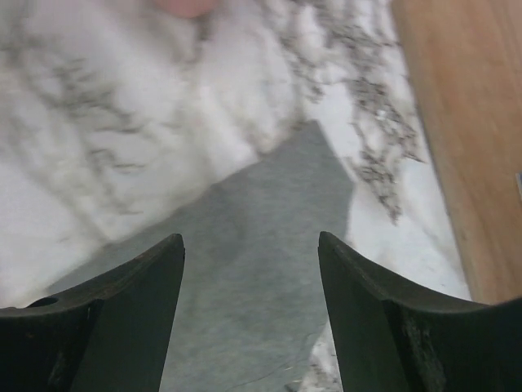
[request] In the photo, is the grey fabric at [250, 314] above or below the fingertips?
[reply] below
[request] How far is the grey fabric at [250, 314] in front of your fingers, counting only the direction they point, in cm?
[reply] 1.1 cm
